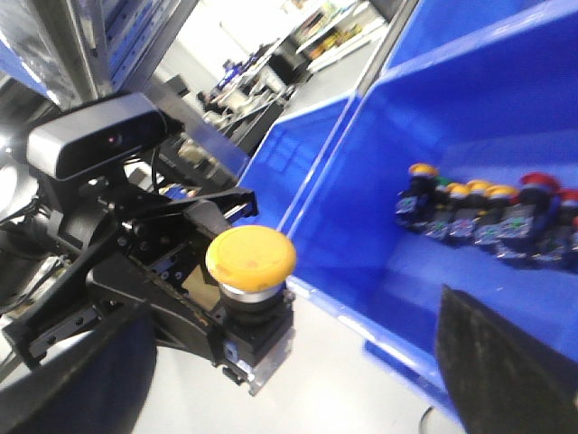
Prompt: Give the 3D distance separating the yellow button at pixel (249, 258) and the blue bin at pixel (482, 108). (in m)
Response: Roughly 0.475 meters.

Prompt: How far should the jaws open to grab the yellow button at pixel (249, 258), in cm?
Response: 3.7 centimeters, roughly.

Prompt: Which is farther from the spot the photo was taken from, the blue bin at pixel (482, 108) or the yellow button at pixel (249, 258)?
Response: My answer is the blue bin.

